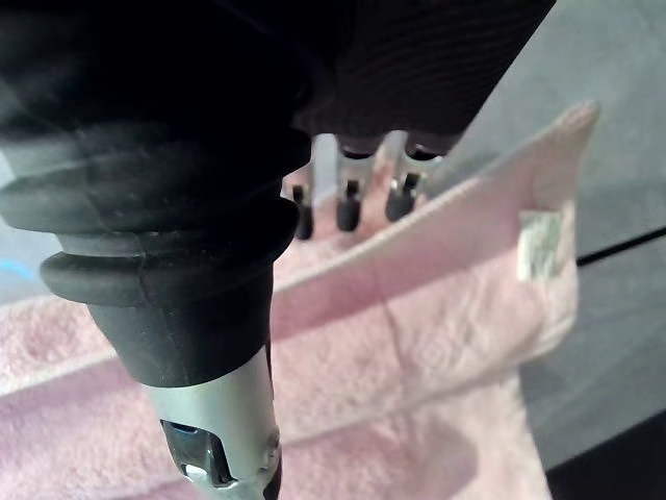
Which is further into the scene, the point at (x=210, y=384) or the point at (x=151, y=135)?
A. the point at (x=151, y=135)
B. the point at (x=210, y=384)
B

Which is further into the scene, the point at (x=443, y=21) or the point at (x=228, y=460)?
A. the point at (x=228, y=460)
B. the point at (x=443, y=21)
A

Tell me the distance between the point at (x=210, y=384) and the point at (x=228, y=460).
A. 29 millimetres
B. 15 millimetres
A

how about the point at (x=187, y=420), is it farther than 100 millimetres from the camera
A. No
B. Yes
A

